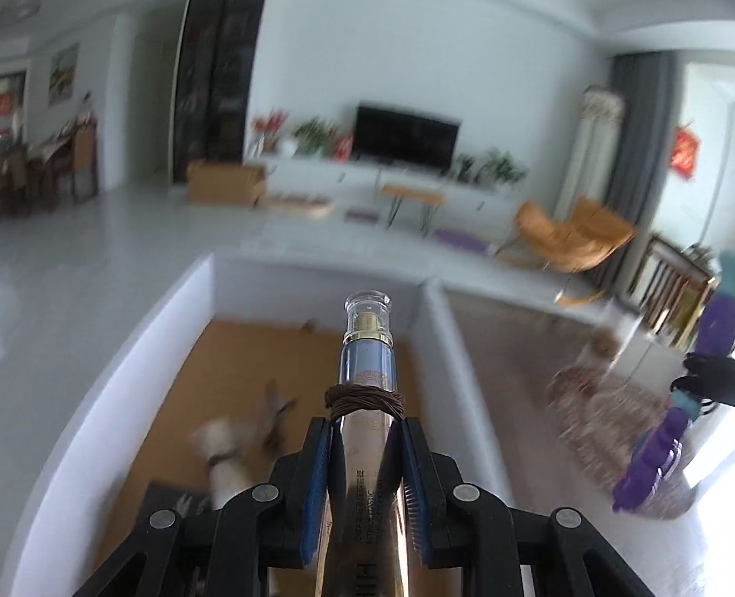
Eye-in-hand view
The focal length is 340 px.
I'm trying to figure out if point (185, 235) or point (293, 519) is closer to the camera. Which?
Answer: It looks like point (293, 519) is nearer.
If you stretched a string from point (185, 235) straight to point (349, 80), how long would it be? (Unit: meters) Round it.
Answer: Roughly 1.9 m.
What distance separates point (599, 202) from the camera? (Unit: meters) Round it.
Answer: Maybe 2.5 m.
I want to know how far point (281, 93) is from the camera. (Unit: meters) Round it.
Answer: Estimated at 2.7 m.
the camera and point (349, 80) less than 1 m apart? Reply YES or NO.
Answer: NO
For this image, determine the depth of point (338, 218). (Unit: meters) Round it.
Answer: Estimated at 2.8 m.
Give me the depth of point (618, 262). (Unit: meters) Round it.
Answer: It's about 2.4 m away.
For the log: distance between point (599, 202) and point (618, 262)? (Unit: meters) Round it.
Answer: The distance is about 0.6 m.
